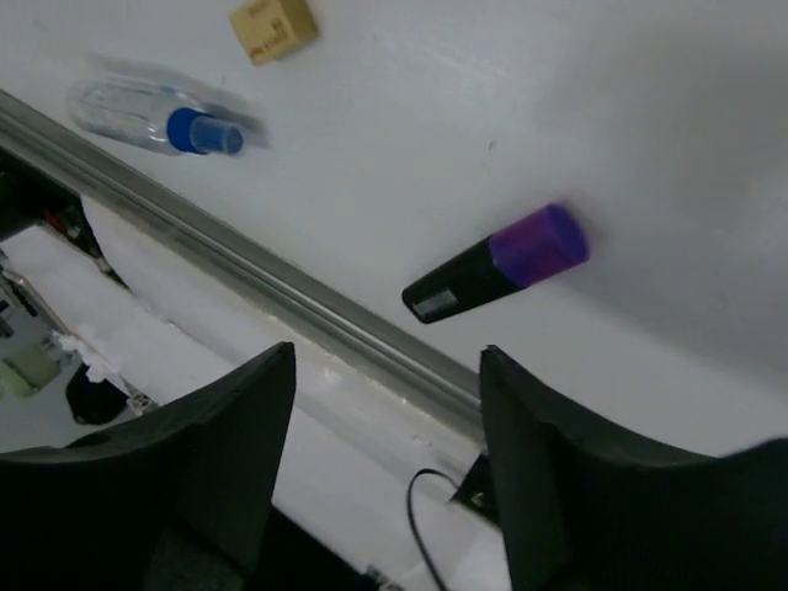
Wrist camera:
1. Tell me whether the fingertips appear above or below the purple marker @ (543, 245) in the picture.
Below.
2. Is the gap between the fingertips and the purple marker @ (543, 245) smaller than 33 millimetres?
No.
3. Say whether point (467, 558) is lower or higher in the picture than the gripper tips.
Lower.
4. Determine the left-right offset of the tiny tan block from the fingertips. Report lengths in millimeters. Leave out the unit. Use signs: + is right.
-48
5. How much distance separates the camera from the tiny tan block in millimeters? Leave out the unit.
191
